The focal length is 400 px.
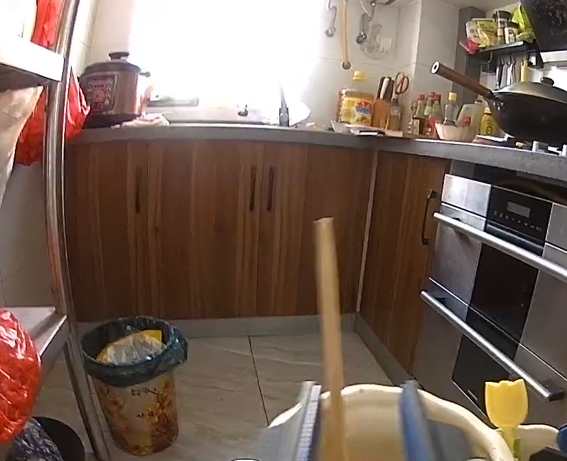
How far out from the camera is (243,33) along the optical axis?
1.825 meters

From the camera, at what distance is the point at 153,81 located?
1.870 metres

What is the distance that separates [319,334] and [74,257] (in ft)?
3.275

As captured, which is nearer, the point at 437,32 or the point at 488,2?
the point at 488,2

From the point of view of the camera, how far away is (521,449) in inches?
5.93

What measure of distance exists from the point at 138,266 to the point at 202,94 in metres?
0.955

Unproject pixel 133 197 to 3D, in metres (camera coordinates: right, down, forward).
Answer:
(-0.521, -0.128, 1.320)

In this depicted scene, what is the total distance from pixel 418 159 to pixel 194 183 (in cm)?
73.0

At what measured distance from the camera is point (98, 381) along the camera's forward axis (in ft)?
2.687

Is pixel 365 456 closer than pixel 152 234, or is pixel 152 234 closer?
pixel 365 456

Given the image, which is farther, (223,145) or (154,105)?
(154,105)

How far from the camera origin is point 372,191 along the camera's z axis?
145.6 centimetres

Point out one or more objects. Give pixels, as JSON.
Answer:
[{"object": "wooden chopstick", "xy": [330, 367]}]

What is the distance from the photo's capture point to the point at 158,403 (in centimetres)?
86.6

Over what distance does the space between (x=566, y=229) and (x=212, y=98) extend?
1.705m

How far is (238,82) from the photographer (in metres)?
1.878

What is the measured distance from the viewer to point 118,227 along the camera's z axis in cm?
133.0

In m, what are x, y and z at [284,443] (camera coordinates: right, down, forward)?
(-0.001, 0.050, 0.086)
